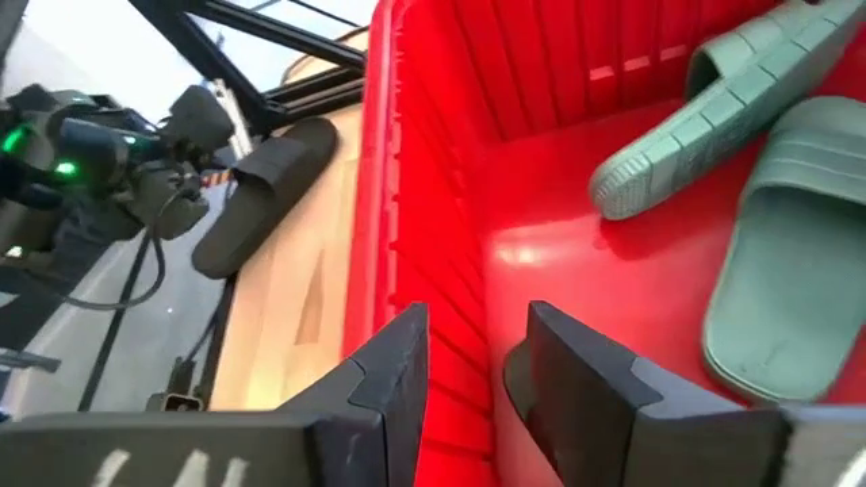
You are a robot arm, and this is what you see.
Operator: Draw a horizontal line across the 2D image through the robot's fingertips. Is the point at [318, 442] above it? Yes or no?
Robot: No
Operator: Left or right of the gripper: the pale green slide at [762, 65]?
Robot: right
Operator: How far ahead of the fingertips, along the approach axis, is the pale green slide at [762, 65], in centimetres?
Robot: 25.3
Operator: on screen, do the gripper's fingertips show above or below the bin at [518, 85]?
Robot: Below
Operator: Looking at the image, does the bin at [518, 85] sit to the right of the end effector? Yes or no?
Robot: Yes
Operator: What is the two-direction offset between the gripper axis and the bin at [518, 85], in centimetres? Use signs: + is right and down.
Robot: [6.5, -5.1]
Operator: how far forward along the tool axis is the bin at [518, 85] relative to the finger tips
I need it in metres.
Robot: 0.359
